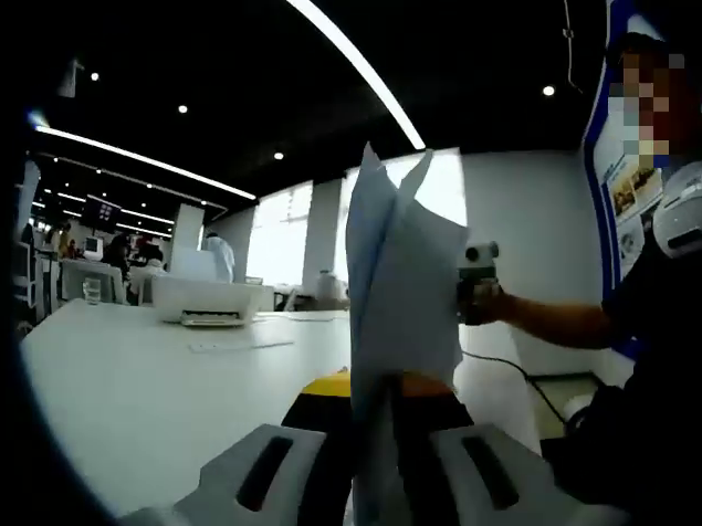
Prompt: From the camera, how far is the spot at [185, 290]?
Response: Close to 60.2 cm.

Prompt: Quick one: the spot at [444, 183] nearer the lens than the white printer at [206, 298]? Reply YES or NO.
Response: NO

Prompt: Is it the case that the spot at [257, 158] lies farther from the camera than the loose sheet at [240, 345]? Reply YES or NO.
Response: YES

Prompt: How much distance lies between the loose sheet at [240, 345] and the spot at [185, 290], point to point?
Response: They're about 29.8 cm apart.

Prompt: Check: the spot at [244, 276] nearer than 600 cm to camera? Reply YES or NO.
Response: YES

